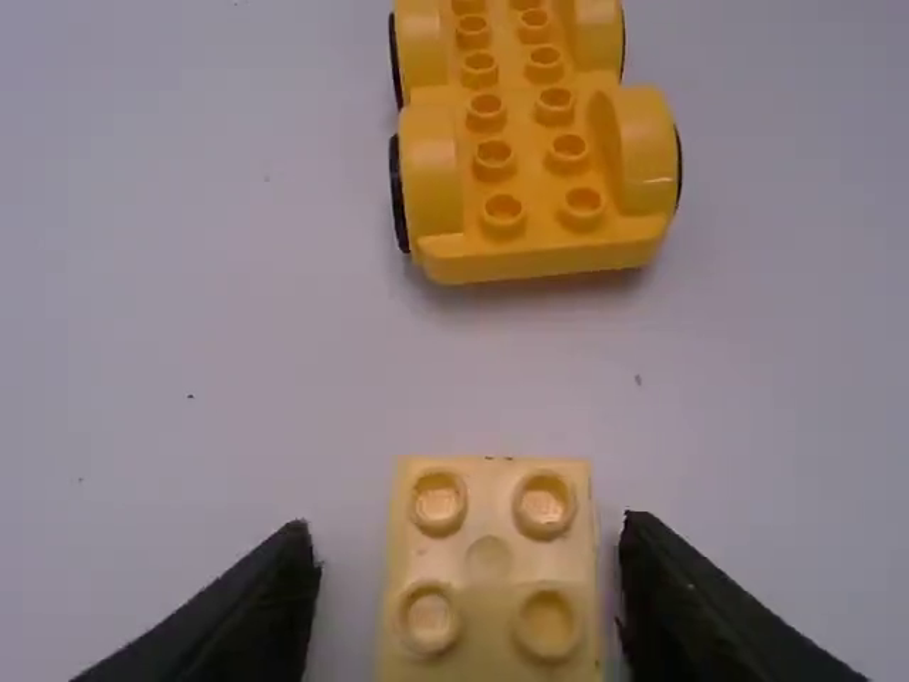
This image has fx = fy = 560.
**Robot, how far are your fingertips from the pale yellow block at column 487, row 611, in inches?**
0.6 inches

